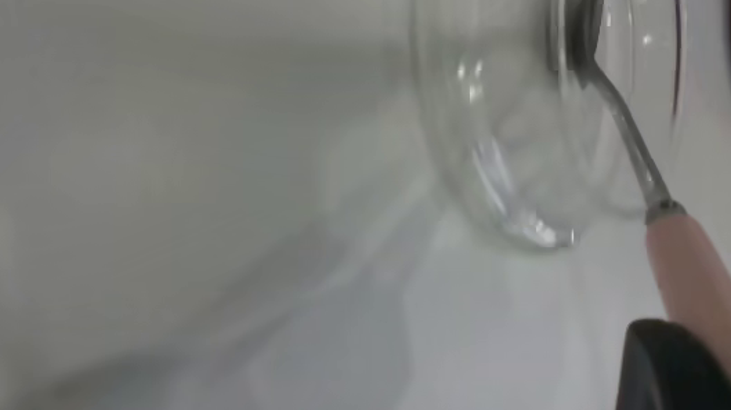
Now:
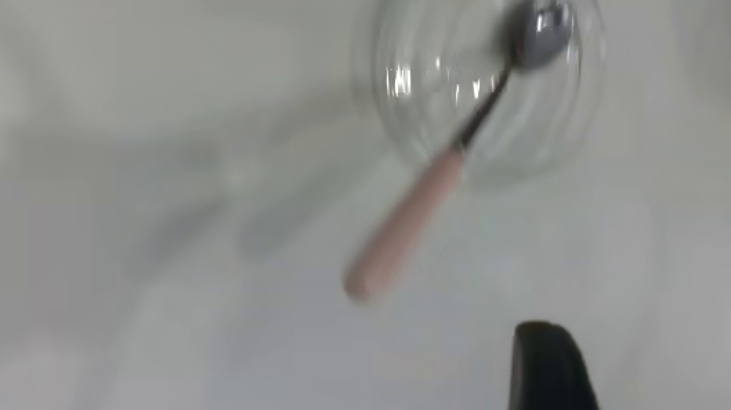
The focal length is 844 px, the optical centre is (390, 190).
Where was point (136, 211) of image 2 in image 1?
[35, 296]
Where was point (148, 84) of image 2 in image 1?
[57, 7]
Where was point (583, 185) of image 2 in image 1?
[615, 215]
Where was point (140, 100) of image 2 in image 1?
[40, 40]
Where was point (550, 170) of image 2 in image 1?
[588, 194]
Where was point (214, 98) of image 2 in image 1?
[184, 51]
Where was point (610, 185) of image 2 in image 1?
[635, 215]
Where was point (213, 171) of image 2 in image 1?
[184, 202]
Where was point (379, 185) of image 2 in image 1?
[420, 222]
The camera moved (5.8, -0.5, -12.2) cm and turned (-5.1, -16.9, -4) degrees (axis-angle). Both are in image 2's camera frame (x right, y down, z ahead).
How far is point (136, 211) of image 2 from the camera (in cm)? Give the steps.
Match in image 1: (35, 296)
Lens distortion: small
Without the rotation = (35, 296) rotated by (5.1, 16.9, 4) degrees = (300, 200)
Shift in x = 300 - 136 = 164 px
Pixels from centre = 300 - 390 = -90 px
Depth = (focal length * move right - pixels from centre * move ahead) / shift = (844 * 5.8 - (-90) * (-12.2)) / 164 = (4895.2 - 1098) / 164 = 3797.2 / 164 = 23.2 cm
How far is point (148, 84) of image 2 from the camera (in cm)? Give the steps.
Match in image 1: (57, 7)
Lens distortion: small
Without the rotation = (57, 7) rotated by (5.1, 16.9, 4) degrees = (332, -72)
Shift in x = 332 - 148 = 184 px
Pixels from centre = 332 - 390 = -58 px
Depth = (focal length * move right - pixels from centre * move ahead) / shift = (844 * 5.8 - (-58) * (-12.2)) / 184 = (4895.2 - 707.6) / 184 = 4187.6 / 184 = 22.8 cm
